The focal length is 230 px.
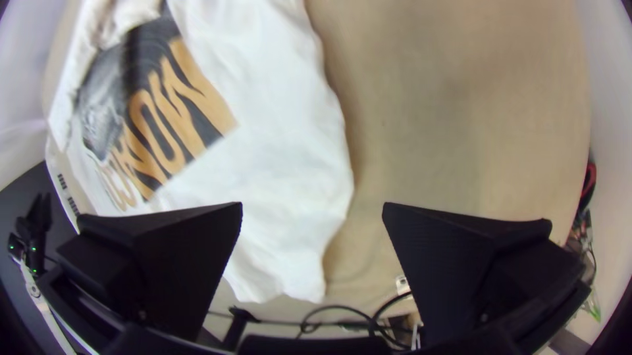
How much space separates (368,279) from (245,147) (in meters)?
0.207

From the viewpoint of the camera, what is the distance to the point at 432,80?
0.490ft

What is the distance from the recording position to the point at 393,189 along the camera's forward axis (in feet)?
0.616

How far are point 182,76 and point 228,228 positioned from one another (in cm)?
16.6

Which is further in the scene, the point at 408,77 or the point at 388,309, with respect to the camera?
the point at 388,309

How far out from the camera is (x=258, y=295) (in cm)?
27.0

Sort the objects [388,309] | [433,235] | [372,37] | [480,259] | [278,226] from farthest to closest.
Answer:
[388,309], [278,226], [372,37], [433,235], [480,259]

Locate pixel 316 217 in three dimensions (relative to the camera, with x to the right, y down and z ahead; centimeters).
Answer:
(0.0, 6.4, 21.2)

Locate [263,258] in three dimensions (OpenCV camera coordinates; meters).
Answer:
(-0.063, 0.129, 0.245)

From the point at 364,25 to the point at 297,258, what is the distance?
23.7 centimetres

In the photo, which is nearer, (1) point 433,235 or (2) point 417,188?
(1) point 433,235

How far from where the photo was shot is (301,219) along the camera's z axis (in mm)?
215

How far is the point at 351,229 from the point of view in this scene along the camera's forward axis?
0.692 feet

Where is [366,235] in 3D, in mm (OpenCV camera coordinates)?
(49, 84, 211)

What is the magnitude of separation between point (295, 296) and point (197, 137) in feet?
0.772

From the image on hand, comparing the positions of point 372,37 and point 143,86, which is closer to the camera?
point 372,37

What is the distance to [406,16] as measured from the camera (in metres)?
0.135

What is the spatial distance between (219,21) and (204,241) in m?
0.172

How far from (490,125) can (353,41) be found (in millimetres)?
134

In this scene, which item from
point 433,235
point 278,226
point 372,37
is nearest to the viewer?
point 433,235

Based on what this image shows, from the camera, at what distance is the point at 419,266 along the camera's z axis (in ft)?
0.239

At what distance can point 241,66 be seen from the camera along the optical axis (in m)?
0.169

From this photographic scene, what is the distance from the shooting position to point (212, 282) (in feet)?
0.233
